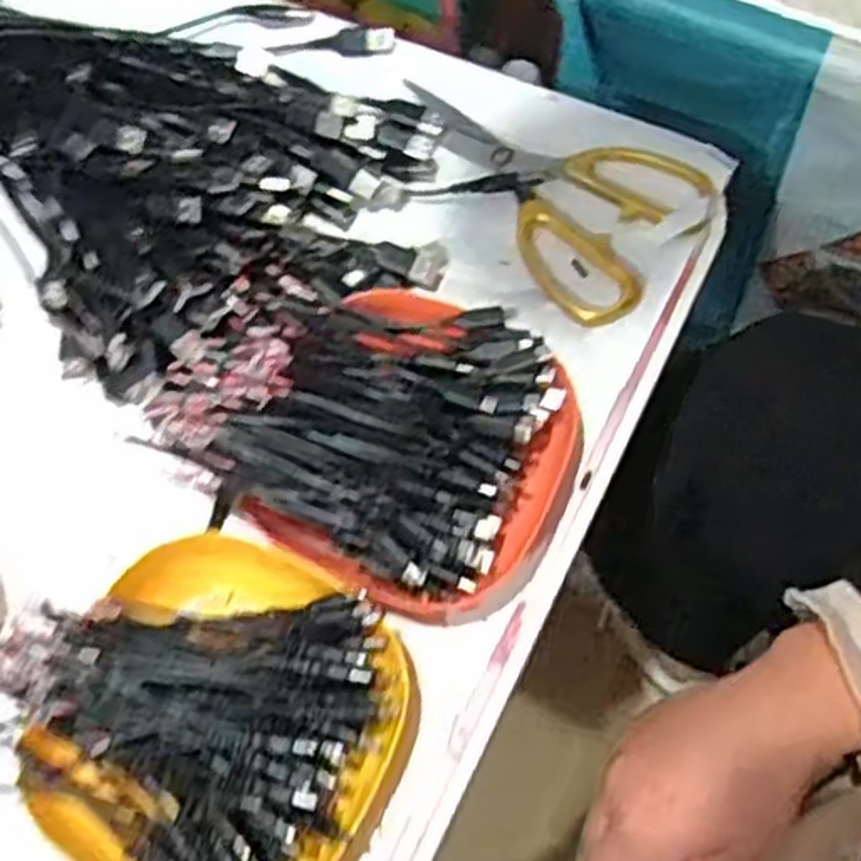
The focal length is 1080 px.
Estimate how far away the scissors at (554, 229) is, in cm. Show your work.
Edges: (410, 96), (721, 187)
Actual size across the view ≈ 17.0 cm
Apparent size = √((721 - 410)² + (187 - 96)²) = 324 px
Distance from the camera = focal length · actual size / apparent size = 1080 · 17.0 / 324 = 56.7 cm
